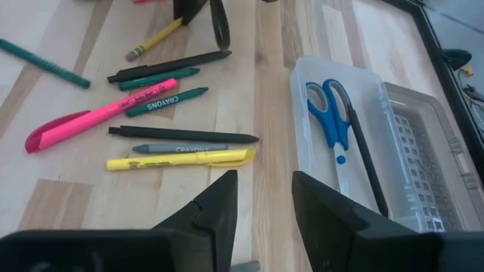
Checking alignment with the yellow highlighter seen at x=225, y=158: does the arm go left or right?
Left.
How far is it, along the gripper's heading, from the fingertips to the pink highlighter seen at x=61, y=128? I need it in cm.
9 cm.
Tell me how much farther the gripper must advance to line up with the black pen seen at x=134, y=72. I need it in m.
0.16 m.
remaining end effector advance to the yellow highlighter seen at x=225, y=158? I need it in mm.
122 mm.
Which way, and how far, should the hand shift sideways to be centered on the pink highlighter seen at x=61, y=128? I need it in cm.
Left by 16 cm.
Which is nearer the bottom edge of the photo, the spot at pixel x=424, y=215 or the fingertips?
The spot at pixel x=424, y=215.
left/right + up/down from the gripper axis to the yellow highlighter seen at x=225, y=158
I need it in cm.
Left by 3 cm / down by 5 cm.
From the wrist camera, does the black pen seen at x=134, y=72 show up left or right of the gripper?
Left.
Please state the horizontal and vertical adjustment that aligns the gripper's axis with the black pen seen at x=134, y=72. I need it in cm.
Left by 12 cm / up by 3 cm.
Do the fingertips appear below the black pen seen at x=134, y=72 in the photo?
Yes.
